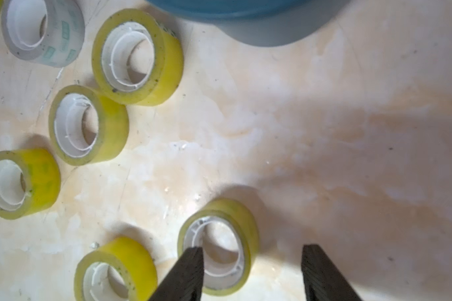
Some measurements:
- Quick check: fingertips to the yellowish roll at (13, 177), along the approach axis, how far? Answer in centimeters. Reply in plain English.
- Moving straight along its axis, the tool tip reaches the level of the yellowish roll at (13, 177) after 7.2 centimeters.
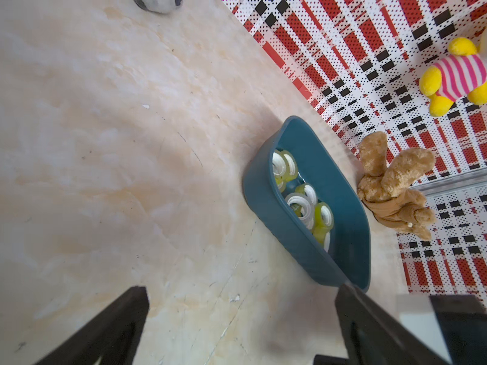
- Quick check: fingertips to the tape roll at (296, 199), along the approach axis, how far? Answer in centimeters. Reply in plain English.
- Moving straight along its axis, the tool tip reaches the level of the tape roll at (296, 199) after 20.6 centimeters.
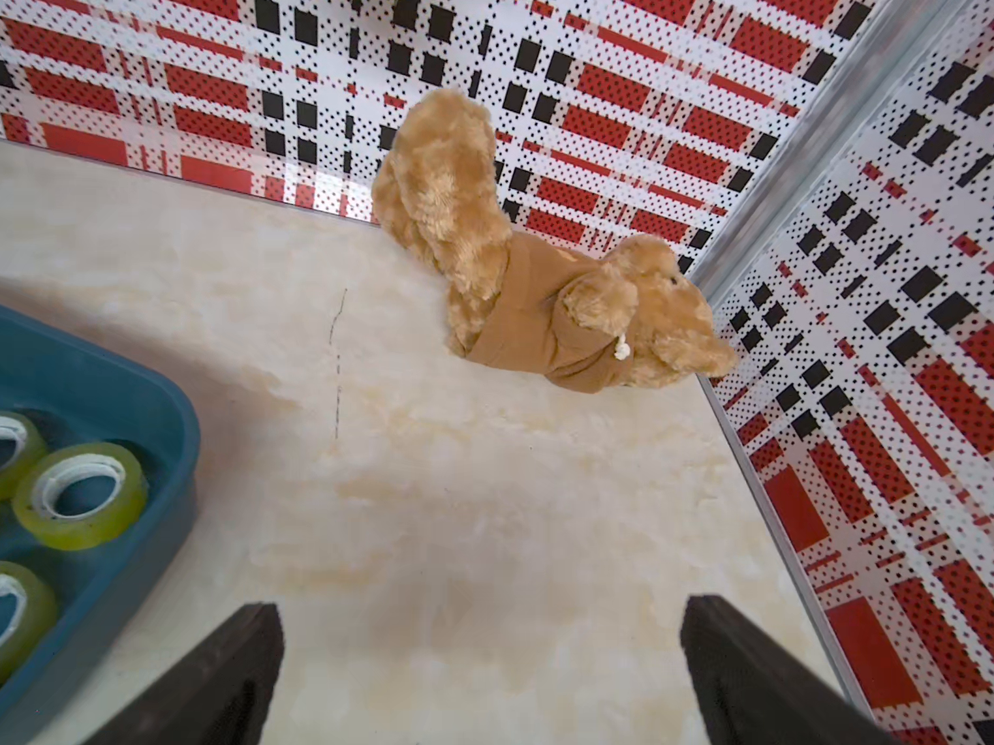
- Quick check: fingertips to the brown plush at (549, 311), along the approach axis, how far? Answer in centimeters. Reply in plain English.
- Moving straight along its axis, the tool tip reaches the level of the brown plush at (549, 311) after 25.7 centimeters.
